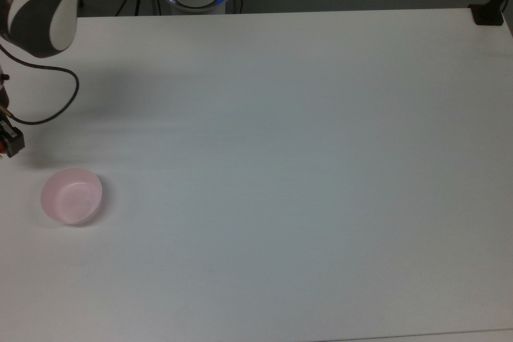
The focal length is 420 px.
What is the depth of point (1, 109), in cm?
71.4
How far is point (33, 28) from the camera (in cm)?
59.4
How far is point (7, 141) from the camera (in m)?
0.743
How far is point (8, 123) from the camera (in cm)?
73.8
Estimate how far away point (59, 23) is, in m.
0.610
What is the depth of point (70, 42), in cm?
65.1
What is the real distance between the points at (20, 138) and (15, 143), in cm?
1.3
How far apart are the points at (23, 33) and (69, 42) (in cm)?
6.7
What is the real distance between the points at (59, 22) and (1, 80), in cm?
15.3
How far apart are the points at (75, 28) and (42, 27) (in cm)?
6.0
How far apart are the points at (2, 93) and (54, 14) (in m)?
0.188
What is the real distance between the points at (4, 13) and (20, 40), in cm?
4.0
